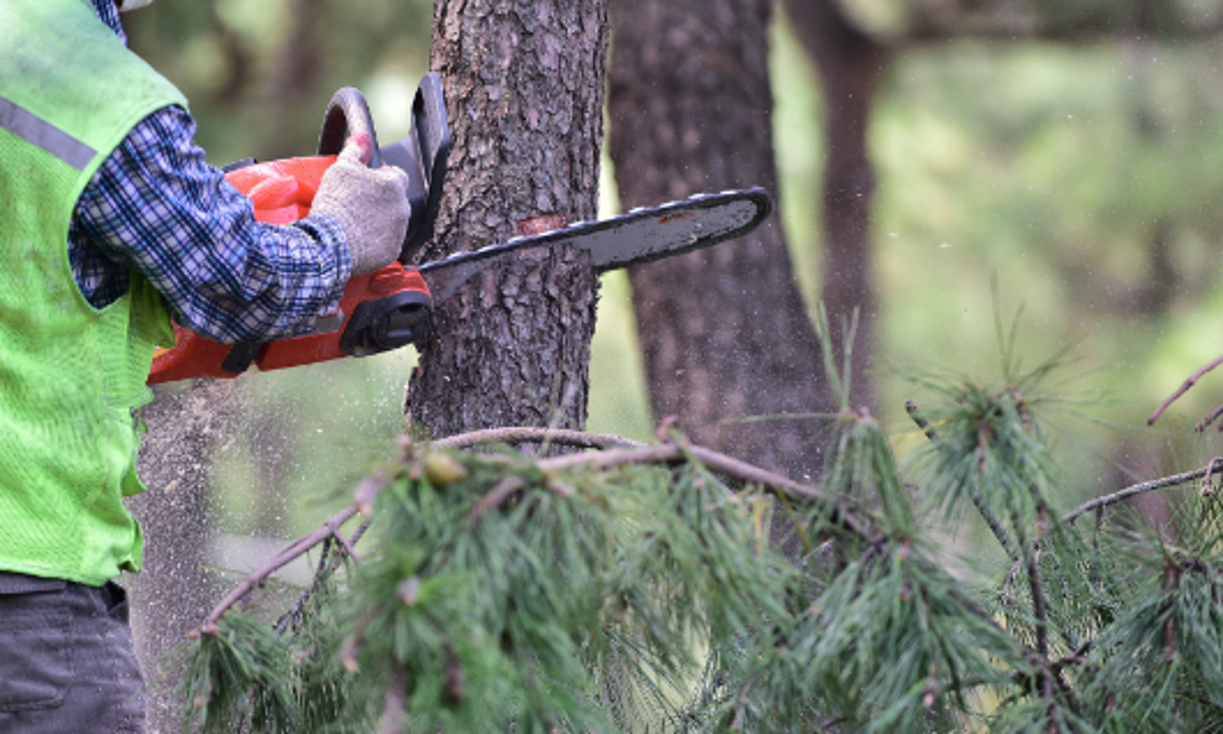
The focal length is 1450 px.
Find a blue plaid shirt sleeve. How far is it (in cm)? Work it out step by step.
Location: (199, 241)
Edges: (88, 185), (335, 308)
Apparent size = √((335 - 88)² + (308 - 185)²) = 276 px
Actual size ≈ 29.7 cm
Depth = focal length × actual size / apparent size = 1450 × 29.7 / 276 = 156.0 cm
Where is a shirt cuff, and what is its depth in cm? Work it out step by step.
Location: (331, 255)
Edges: (319, 215), (338, 308)
Apparent size = √((338 - 319)² + (308 - 215)²) = 95 px
Actual size ≈ 11.0 cm
Depth = focal length × actual size / apparent size = 1450 × 11.0 / 95 = 167.9 cm
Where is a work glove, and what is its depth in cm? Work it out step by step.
Location: (365, 206)
Edges: (347, 141), (384, 266)
Apparent size = √((384 - 347)² + (266 - 141)²) = 130 px
Actual size ≈ 15.7 cm
Depth = focal length × actual size / apparent size = 1450 × 15.7 / 130 = 175.1 cm
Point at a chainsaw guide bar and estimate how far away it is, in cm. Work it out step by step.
Location: (621, 238)
Edges: (423, 275), (769, 206)
Apparent size = √((769 - 423)² + (275 - 206)²) = 353 px
Actual size ≈ 51.3 cm
Depth = focal length × actual size / apparent size = 1450 × 51.3 / 353 = 210.7 cm
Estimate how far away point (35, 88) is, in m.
1.475
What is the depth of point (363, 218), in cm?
174.8
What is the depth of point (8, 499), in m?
1.531
